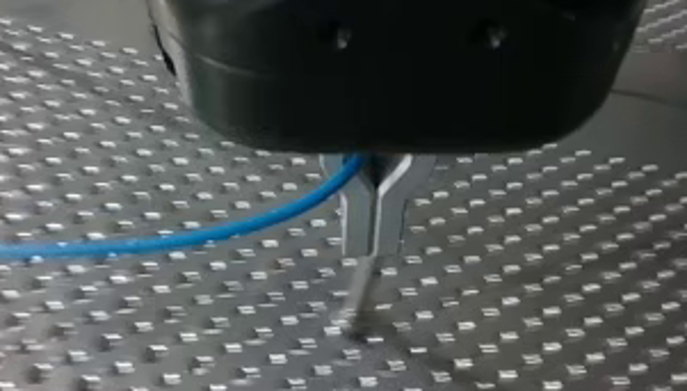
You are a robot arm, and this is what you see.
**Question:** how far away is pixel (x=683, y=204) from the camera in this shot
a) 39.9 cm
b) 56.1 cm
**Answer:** a) 39.9 cm

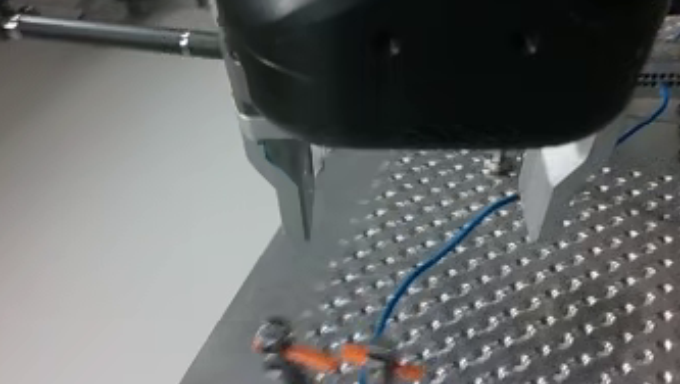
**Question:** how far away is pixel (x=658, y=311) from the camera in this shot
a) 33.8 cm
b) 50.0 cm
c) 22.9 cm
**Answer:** a) 33.8 cm

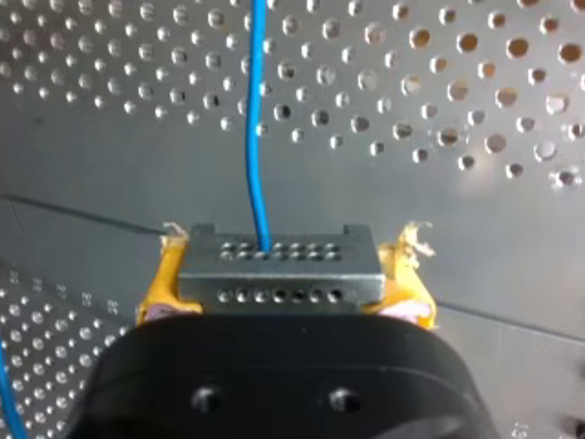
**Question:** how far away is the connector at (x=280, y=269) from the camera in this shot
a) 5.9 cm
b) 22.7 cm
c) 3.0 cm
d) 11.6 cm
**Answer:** d) 11.6 cm

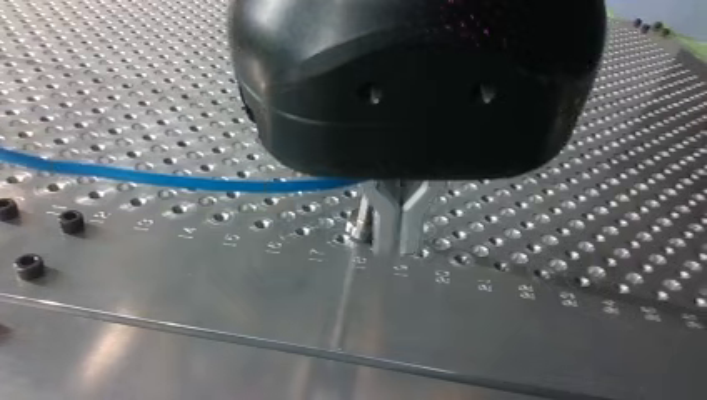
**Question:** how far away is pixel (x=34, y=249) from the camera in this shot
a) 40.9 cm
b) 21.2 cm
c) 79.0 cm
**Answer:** b) 21.2 cm

